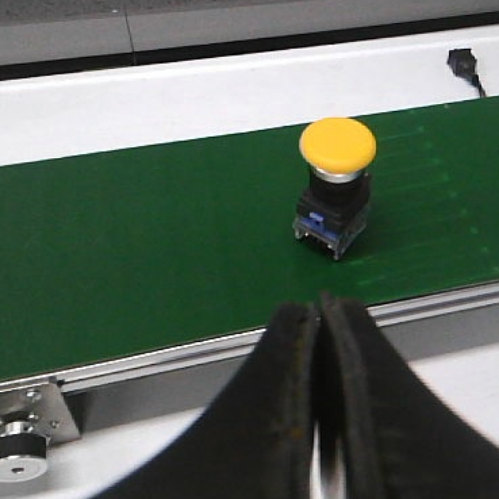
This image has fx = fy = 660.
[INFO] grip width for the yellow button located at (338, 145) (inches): 1.4
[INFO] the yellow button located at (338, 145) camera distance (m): 0.317
